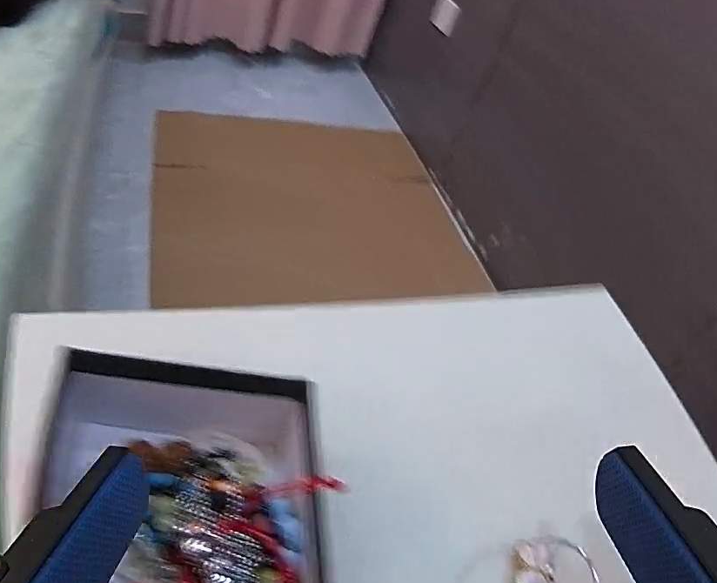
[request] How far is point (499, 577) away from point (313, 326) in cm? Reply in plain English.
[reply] My estimate is 17.9 cm.
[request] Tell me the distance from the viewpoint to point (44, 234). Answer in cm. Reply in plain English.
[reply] Depth: 39.5 cm.
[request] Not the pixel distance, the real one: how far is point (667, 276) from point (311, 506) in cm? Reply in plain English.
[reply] About 74.3 cm.
